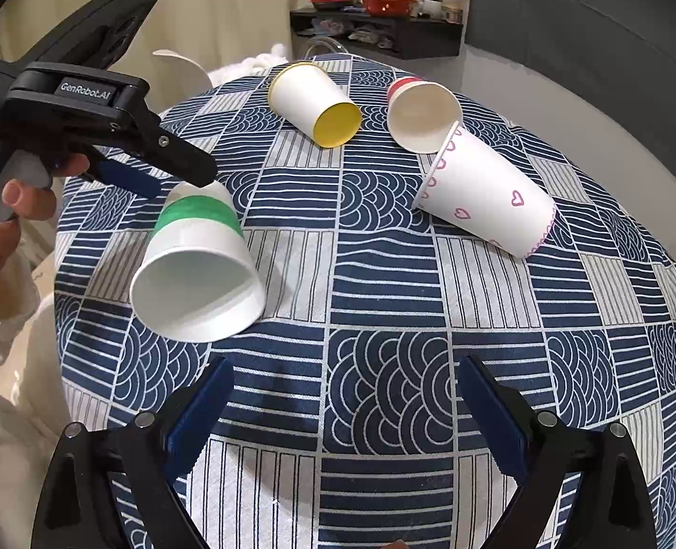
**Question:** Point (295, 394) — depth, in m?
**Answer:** 0.150 m

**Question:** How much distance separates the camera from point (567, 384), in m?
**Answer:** 0.140 m

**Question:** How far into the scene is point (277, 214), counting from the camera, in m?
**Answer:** 0.224 m

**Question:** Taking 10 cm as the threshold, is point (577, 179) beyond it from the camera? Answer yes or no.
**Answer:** yes

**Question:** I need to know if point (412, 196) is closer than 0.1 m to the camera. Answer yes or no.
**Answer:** no

